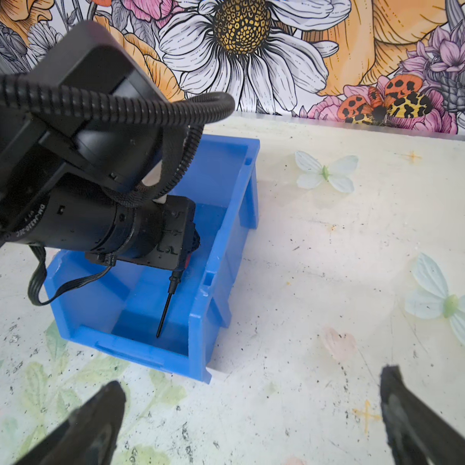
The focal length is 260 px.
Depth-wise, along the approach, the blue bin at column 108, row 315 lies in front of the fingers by 17 cm.
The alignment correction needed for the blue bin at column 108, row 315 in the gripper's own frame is 16 cm left and 11 cm down.
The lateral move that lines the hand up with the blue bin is 16 cm left.
